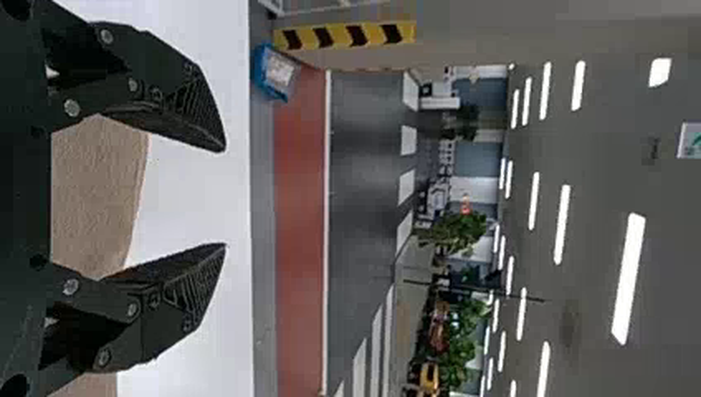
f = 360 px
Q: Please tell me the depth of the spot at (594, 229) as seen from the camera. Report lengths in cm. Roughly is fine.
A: Approximately 440 centimeters.
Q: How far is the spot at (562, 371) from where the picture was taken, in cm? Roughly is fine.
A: 505 centimeters, roughly.
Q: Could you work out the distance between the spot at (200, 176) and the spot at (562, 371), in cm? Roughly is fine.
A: I'd say 617 centimeters.
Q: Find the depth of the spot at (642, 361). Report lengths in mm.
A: 3058 millimeters or so.
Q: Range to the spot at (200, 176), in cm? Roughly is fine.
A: The camera is 40 centimeters from the spot at (200, 176).
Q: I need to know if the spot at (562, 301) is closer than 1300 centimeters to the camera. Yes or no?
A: Yes
